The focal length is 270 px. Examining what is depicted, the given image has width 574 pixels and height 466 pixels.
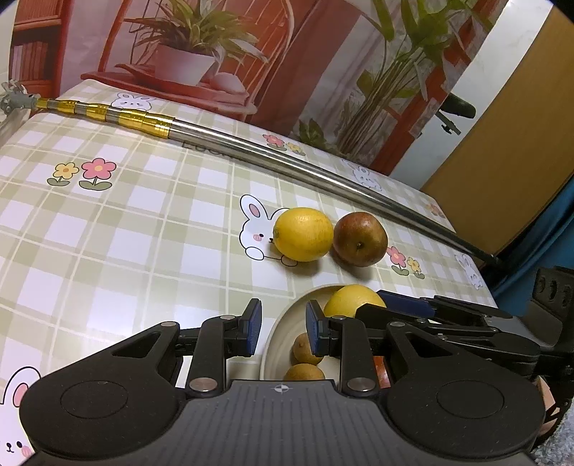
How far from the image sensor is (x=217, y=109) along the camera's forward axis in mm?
605

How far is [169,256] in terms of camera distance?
0.722ft

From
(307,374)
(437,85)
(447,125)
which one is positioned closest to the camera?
(307,374)

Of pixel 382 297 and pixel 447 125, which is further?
pixel 447 125

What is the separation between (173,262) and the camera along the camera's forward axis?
217 millimetres

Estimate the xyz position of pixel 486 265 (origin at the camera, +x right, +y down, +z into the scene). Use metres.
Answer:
(0.634, 0.076, 0.650)

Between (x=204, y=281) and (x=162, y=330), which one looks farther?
(x=204, y=281)

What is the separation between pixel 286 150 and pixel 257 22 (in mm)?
334

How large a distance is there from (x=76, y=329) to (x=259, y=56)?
0.63 metres

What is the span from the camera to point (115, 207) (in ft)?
0.72

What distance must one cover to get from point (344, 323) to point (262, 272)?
16.3 cm

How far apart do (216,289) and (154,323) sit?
0.204ft

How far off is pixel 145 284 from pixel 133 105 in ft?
1.08

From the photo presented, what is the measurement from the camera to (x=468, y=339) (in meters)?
0.13

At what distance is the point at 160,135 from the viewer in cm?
31.4

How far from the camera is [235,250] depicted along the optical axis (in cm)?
25.8

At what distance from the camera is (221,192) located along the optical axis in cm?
30.3

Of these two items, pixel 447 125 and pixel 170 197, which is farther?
pixel 447 125

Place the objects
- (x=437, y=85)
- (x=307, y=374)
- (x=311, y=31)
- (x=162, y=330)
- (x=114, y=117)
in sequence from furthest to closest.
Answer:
(x=437, y=85)
(x=311, y=31)
(x=114, y=117)
(x=307, y=374)
(x=162, y=330)

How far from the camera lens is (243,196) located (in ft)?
1.03

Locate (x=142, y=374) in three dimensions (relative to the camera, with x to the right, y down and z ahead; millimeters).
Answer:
(-37, 36, 58)

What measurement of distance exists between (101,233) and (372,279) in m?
0.31

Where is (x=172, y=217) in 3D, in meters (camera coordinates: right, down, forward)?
(-0.108, -0.023, 0.247)
